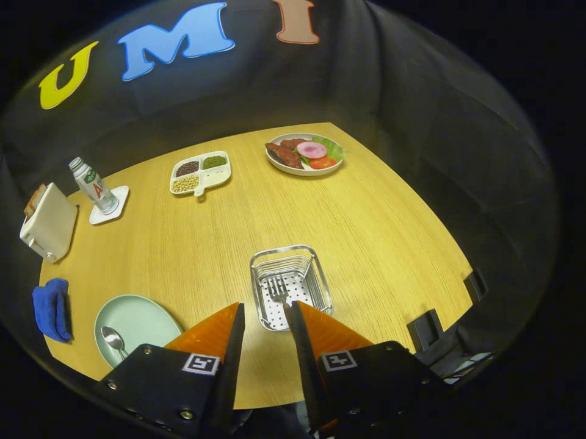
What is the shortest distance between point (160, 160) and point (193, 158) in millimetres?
159

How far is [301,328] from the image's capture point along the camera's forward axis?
10.4 centimetres

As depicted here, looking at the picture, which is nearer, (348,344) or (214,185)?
(348,344)

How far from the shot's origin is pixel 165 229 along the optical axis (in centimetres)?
35.5

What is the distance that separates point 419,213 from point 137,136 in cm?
86.2

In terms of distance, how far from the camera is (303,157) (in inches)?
19.20

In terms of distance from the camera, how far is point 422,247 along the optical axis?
33.2cm

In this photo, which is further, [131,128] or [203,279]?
[131,128]

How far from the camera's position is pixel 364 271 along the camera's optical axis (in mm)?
303

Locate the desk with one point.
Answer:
[373, 220]

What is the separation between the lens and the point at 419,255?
0.320m

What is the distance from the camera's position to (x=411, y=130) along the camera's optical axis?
1.707ft

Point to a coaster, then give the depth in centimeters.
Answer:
(121, 195), 42.4 centimeters

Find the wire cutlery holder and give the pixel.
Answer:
[290,286]

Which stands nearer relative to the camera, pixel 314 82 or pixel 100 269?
pixel 100 269

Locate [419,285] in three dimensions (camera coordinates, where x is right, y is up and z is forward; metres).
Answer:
(0.224, -0.125, 0.278)

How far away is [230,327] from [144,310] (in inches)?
9.70

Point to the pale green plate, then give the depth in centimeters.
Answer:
(136, 326), 20.3 centimeters

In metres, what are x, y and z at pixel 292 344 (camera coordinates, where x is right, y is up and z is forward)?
(0.005, -0.195, 0.223)

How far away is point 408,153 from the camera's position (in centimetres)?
58.5

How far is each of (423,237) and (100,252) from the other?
72.3cm
